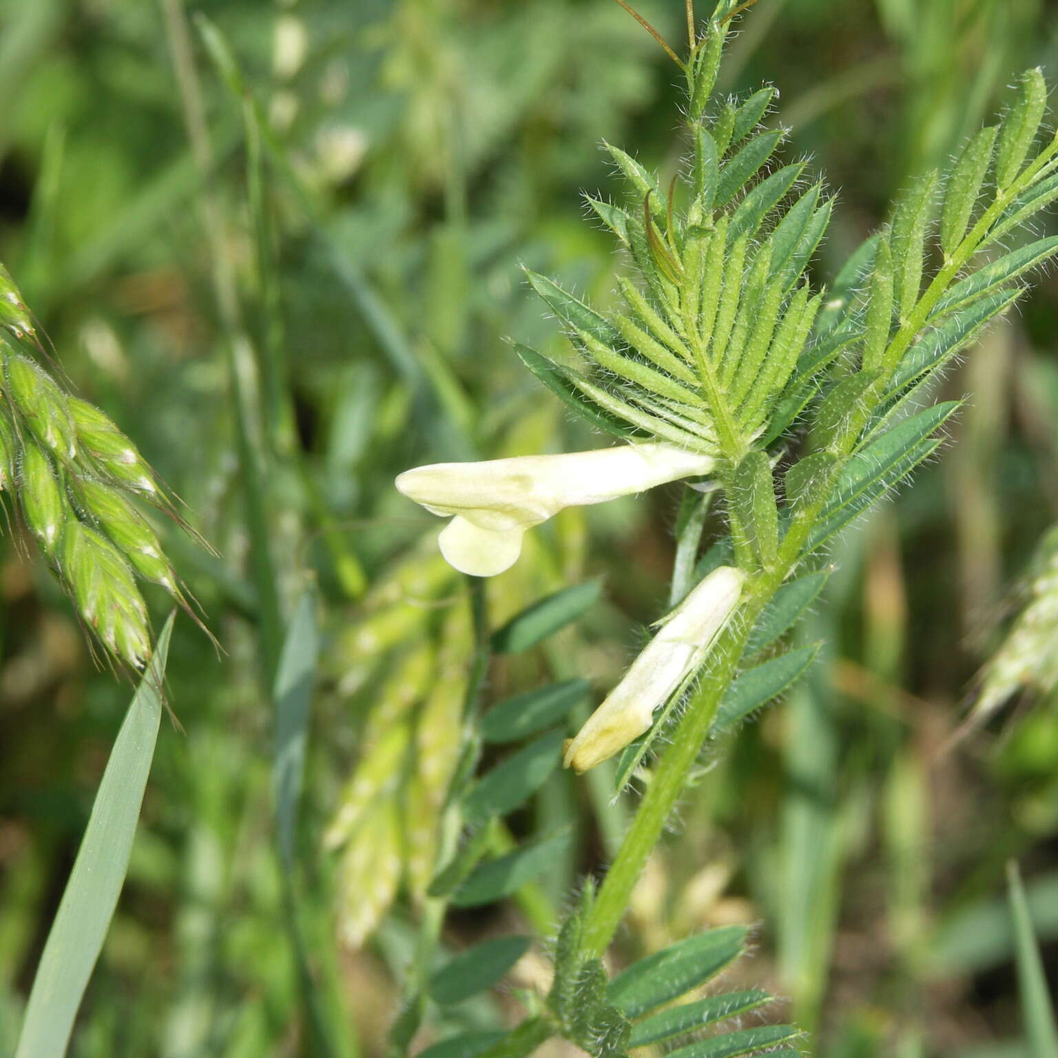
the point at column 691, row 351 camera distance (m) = 0.144
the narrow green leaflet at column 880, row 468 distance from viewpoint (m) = 0.153
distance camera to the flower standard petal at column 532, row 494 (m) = 0.146
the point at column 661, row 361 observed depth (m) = 0.143
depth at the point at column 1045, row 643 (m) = 0.212
